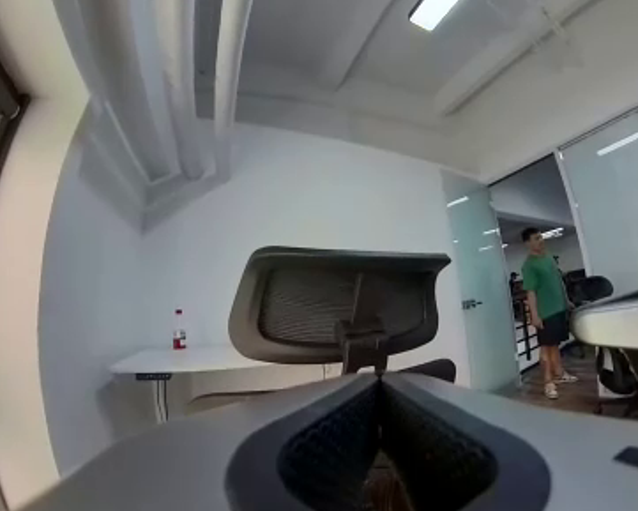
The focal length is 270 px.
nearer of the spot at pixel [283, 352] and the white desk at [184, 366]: spot at pixel [283, 352]
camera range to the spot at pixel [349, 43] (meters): 1.93
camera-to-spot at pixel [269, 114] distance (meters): 2.30
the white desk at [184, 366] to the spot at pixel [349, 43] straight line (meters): 2.57
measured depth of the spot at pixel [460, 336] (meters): 2.16
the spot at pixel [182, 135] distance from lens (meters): 1.33
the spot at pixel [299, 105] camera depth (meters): 2.42
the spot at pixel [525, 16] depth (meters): 1.50
